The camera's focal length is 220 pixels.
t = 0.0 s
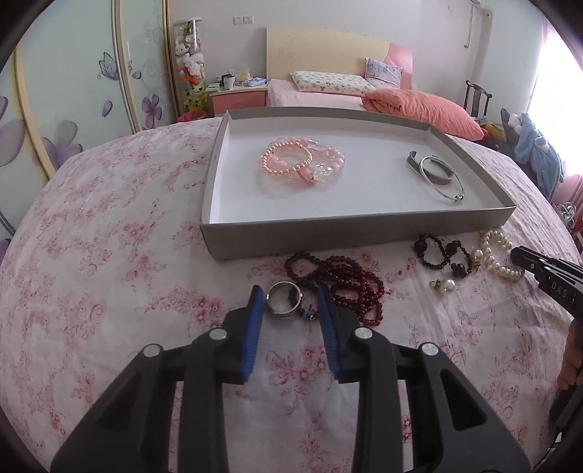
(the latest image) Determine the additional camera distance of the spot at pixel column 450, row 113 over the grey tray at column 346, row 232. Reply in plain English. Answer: The gap is 30.0 inches.
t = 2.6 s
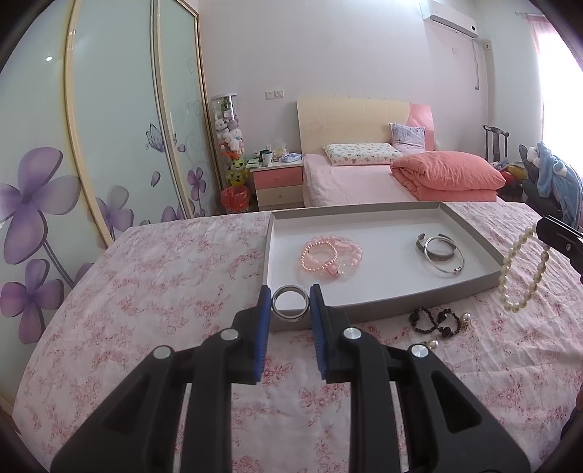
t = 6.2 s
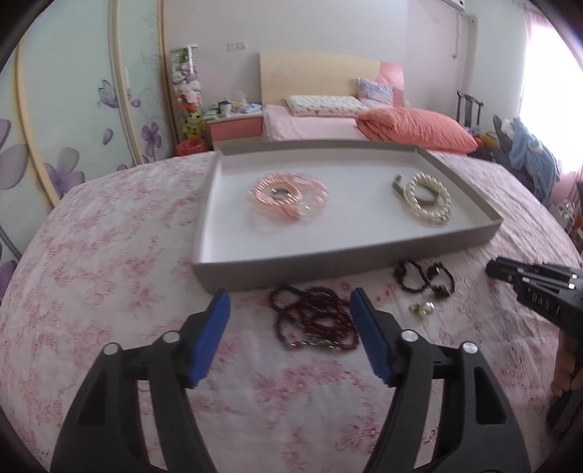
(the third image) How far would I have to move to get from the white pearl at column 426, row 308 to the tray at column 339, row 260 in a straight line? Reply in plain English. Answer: They're about 3.1 inches apart.
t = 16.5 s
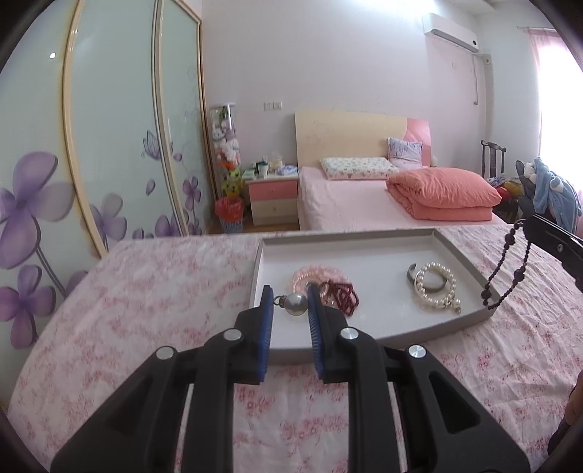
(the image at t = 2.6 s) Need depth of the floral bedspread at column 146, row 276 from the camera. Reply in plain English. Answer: About 11.9 inches from the camera.
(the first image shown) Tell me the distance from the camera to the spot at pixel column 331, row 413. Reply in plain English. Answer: 3.5 inches.
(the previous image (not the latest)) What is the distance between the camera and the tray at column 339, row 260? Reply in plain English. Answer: 6.0 inches from the camera.
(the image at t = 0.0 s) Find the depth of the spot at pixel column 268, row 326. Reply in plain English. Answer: It's about 4.7 inches away.
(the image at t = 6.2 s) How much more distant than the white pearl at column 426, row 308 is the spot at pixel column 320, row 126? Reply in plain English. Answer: It's 48.5 inches farther away.
